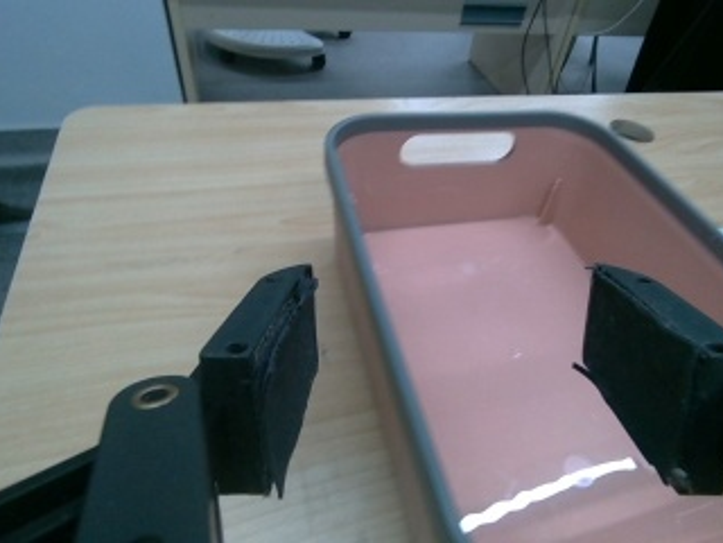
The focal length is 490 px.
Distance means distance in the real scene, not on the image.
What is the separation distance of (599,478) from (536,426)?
0.038m

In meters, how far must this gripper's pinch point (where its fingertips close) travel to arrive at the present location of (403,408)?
0.064

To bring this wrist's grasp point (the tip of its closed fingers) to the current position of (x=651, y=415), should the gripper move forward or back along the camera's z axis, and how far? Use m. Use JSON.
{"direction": "back", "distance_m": 0.038}

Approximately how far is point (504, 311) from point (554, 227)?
10.1 centimetres

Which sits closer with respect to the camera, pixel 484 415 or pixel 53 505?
pixel 53 505

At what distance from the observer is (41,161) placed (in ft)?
4.365

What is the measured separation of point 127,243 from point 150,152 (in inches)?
4.33

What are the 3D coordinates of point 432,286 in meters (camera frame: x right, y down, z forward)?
(0.048, 0.010, 0.322)

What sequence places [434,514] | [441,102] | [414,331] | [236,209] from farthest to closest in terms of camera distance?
[441,102]
[236,209]
[414,331]
[434,514]

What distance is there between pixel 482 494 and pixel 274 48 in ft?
5.944

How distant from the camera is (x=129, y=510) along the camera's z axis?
0.167 feet

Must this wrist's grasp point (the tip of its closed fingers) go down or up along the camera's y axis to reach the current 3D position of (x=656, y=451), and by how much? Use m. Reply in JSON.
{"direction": "down", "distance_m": 0.021}

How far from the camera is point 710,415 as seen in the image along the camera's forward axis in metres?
0.066

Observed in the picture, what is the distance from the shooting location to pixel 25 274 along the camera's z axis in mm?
312

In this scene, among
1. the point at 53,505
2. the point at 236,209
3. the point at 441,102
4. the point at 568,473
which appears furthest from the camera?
the point at 441,102

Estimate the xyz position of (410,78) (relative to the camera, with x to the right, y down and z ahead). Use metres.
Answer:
(0.189, -0.741, 1.870)

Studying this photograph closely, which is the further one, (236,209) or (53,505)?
(236,209)

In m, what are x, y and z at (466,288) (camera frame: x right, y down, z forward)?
(0.071, 0.011, 0.323)

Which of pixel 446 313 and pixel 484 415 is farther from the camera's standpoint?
pixel 446 313

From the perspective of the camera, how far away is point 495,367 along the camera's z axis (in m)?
0.281

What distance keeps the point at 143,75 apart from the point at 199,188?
1098mm

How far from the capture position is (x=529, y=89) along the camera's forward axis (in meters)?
1.699

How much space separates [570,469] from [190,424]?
232 mm

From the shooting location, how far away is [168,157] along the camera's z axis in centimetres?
40.8

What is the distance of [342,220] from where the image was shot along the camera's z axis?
0.241 metres

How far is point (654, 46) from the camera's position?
4.246 feet

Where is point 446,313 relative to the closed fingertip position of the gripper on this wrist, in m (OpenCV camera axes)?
(0.035, 0.019, 0.195)
